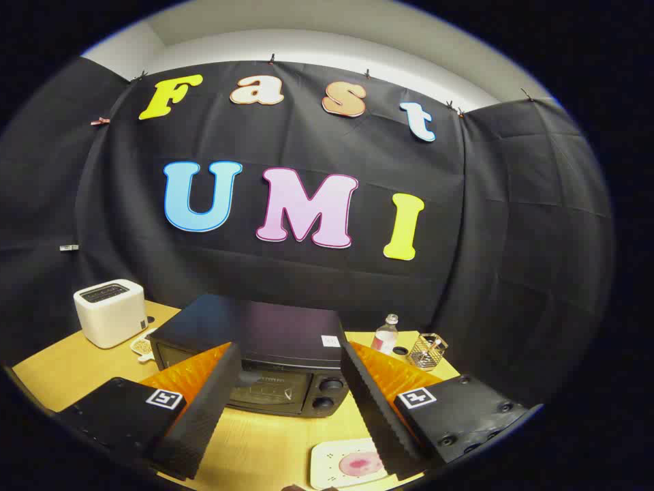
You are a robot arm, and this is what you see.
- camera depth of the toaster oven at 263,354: 11.0 in
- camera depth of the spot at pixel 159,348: 9.3 in
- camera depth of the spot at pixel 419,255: 36.8 in
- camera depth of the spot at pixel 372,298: 35.7 in
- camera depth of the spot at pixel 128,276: 26.6 in
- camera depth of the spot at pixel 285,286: 32.5 in
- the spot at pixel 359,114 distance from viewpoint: 31.5 in
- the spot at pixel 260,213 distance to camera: 30.8 in
